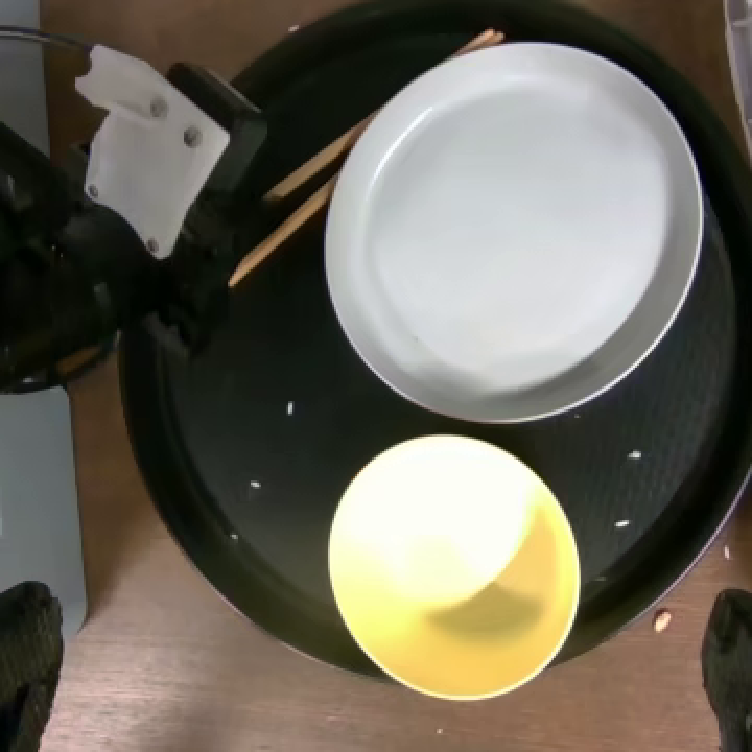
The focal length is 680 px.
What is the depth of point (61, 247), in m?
0.273
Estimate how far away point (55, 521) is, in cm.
44.8
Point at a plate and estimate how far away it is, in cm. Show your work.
Pixel: (512, 237)
Endpoints: (513, 44), (513, 420)
Size in pixels = 420 - 44 = 376 px
Physical size: about 18.6 cm
Distance from the camera = focal length * physical size / size in pixels = 680 * 18.6 / 376 = 33.6 cm
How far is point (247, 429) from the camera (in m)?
0.410
